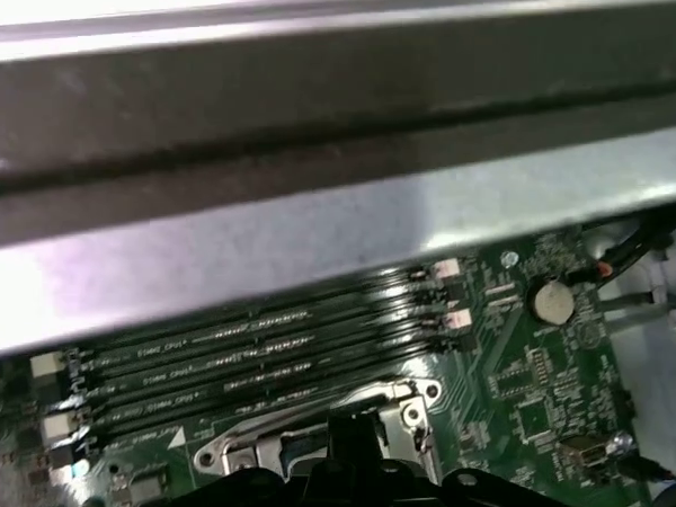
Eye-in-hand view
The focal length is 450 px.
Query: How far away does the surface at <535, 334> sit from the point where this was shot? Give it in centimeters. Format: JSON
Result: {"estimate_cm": 20.5}
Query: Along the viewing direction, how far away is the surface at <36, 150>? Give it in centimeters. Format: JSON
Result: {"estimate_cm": 2.7}
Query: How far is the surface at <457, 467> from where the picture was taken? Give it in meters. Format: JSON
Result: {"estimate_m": 0.189}
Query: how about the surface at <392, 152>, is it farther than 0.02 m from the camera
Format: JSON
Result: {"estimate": true}
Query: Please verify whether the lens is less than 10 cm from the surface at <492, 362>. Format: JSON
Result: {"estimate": false}
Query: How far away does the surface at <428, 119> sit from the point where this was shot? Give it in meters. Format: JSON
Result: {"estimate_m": 0.035}
